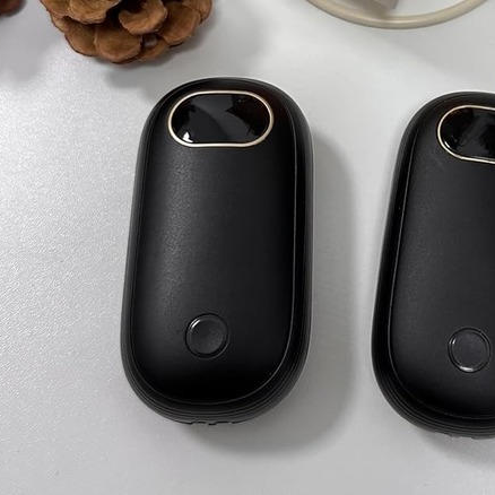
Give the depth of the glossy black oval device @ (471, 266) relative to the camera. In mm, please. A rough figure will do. The glossy black oval device @ (471, 266) sits about 309 mm away.
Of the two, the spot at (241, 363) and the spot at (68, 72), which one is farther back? The spot at (68, 72) is the farther one.
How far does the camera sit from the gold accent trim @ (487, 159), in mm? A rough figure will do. About 316 mm.
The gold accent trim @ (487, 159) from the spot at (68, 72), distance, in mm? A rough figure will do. 132 mm
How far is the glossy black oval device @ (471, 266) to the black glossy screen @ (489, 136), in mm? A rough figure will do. roughly 38 mm
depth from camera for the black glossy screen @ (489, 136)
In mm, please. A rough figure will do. Roughly 319 mm.
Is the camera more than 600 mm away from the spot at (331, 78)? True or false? false
